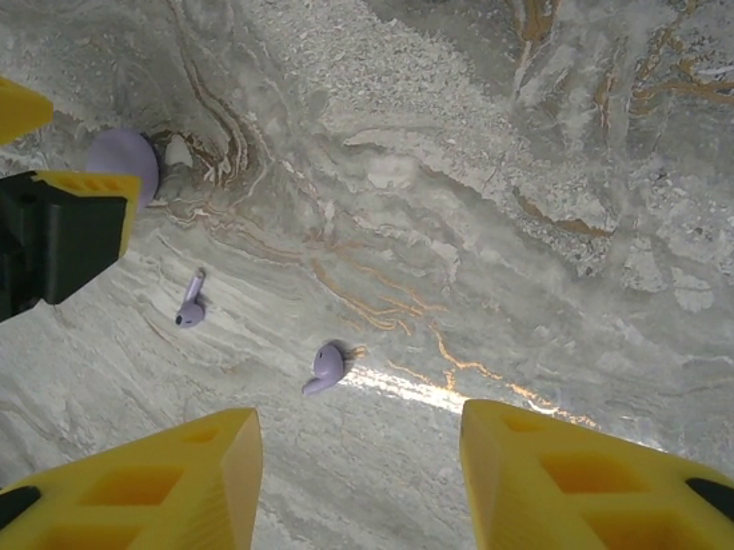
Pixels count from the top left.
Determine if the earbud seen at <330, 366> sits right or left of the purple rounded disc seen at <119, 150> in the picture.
right
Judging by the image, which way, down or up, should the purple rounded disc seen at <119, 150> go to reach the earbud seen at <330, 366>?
down
